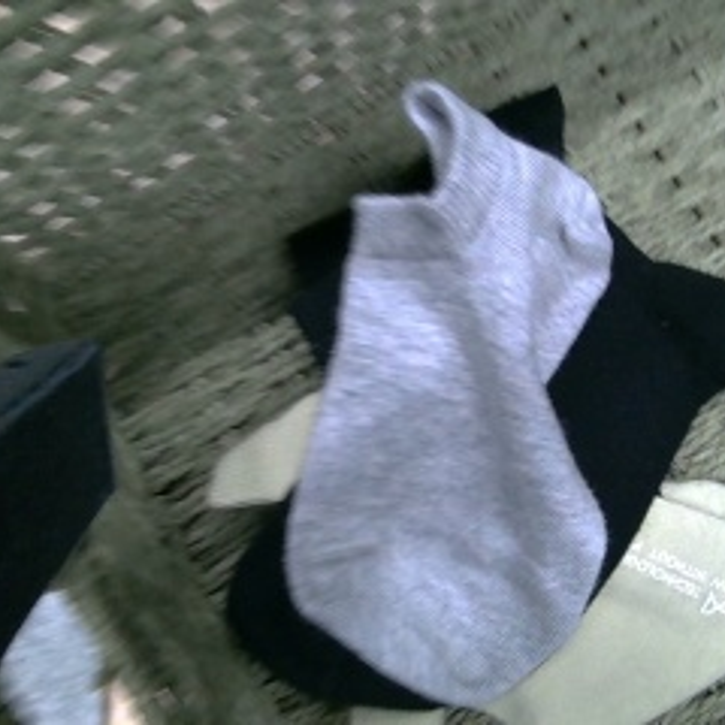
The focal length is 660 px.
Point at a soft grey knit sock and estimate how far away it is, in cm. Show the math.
Position in the image: (448, 536)
Opposite edges: (415, 689), (526, 150)
Apparent span = sqrt((526 - 415)^2 + (689 - 150)^2) = 550 px
Real span: about 12.3 cm
Depth = focal length * real span / apparent span = 660 * 12.3 / 550 = 14.8 cm
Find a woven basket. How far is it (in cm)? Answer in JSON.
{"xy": [37, 167], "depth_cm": 15.1}
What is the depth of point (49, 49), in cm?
12.4
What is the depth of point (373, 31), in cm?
17.6
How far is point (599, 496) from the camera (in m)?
0.171
